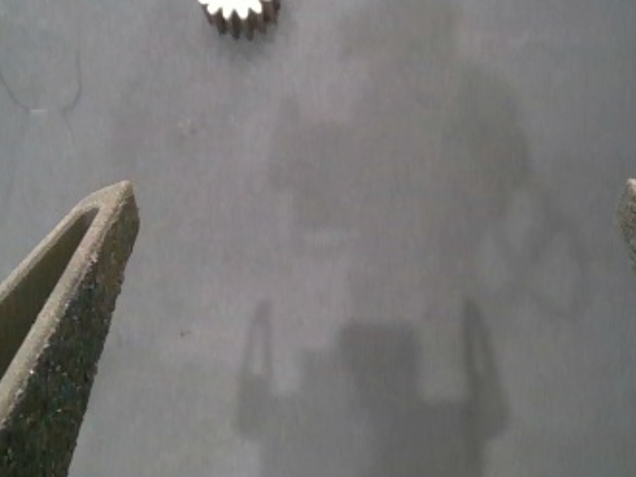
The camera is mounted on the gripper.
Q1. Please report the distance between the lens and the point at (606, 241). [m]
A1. About 0.317 m

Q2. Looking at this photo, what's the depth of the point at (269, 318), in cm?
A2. About 32.1 cm

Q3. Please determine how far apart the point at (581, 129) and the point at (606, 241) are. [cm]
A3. About 5.9 cm

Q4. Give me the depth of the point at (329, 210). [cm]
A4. About 32.5 cm

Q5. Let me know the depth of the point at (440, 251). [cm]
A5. About 32.1 cm

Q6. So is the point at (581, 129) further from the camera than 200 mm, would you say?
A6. Yes

